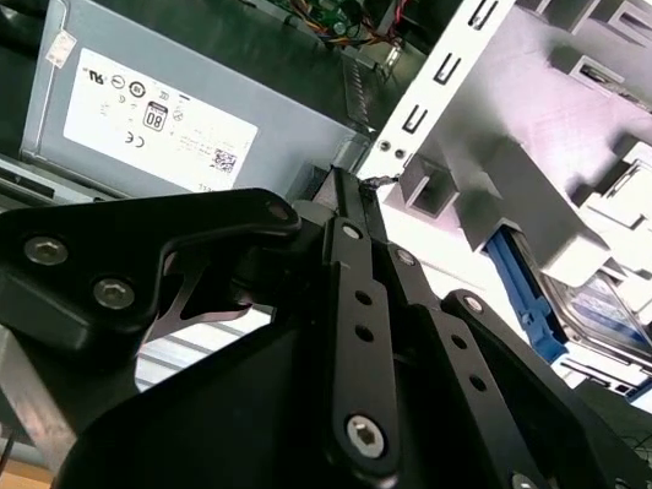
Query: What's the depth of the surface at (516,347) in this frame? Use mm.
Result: That's 110 millimeters.
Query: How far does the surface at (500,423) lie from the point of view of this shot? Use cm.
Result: I'd say 8 centimeters.
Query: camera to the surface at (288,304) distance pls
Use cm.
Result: About 11 centimeters.
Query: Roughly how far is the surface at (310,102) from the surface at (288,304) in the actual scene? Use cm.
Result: Estimated: 13 centimeters.
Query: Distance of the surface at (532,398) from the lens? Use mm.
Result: Looks like 101 millimeters.
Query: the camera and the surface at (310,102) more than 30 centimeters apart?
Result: nope
